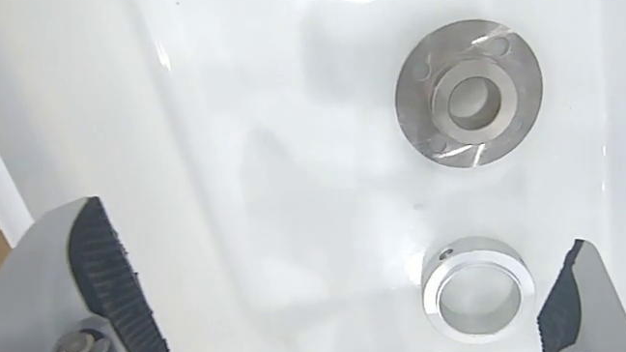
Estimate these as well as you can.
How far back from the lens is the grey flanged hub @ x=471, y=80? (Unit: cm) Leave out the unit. 16.4
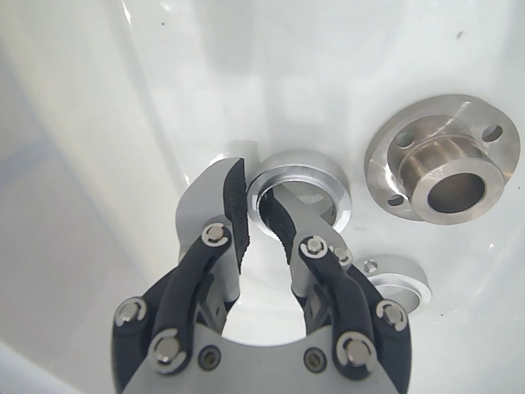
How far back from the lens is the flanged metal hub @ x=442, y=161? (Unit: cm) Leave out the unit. 8.2
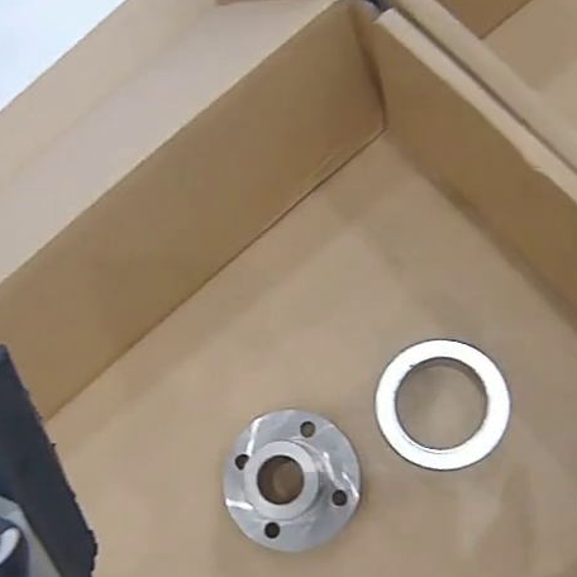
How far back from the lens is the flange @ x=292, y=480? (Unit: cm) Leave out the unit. 23.7
